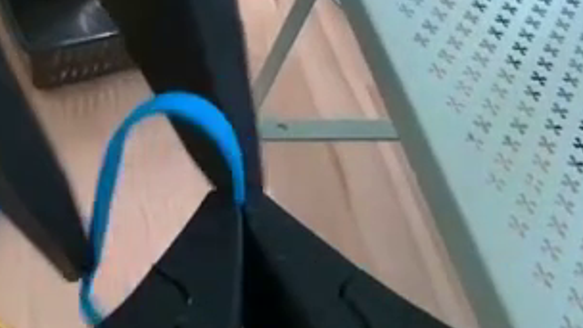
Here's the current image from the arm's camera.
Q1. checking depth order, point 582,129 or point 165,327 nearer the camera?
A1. point 165,327

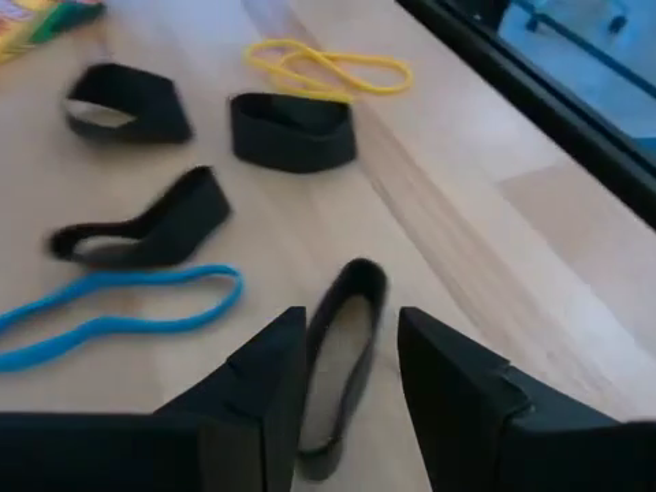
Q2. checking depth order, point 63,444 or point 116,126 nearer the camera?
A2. point 63,444

